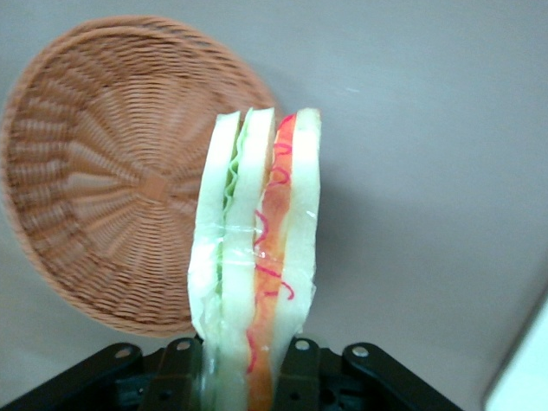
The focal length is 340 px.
Prompt: If you measured from the camera, how much farther would the surface at column 4, row 183 be than the sandwich at column 255, row 257, in cm? Just the number.
Response: 20.7

Prompt: How long would a straight line from the surface at column 35, row 61 to the surface at column 4, row 183 be, in cm? Just the number.
Response: 12.0

Prompt: does the surface at column 244, row 231 exceed 20 cm in distance from the camera
Response: no

Prompt: How far do you reckon the sandwich at column 255, row 257 is from the surface at column 184, row 339, in cm? Just the number.
Response: 3.9

Prompt: For the surface at column 184, row 339 and the surface at column 211, row 133, whose distance to the camera is larger?
Response: surface at column 211, row 133

Prompt: Let me know the depth of the surface at column 132, row 79. Give it in cm. Just the number.
Response: 32.8

Prompt: What's the distance to the surface at column 211, row 292 from the camera position, in cm? Just the number.
Response: 12.0

Prompt: Depth to the surface at column 35, row 61, please. Give it in cm. Just the number.
Response: 29.7

